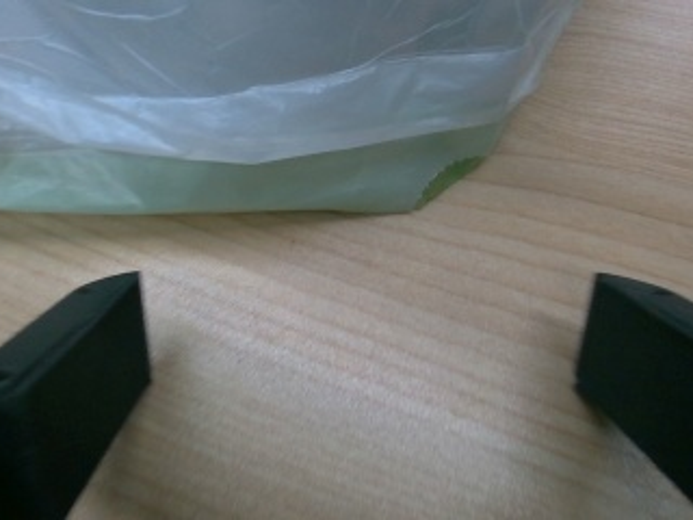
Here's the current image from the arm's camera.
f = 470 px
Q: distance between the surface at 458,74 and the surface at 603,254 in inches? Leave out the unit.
2.3
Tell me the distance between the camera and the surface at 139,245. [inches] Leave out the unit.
4.6
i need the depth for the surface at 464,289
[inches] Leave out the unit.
4.5
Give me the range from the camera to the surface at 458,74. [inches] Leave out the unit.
4.3
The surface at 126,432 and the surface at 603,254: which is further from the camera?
surface at 603,254
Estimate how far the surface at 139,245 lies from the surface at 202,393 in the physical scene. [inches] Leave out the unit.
1.6
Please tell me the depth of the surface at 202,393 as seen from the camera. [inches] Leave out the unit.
4.0
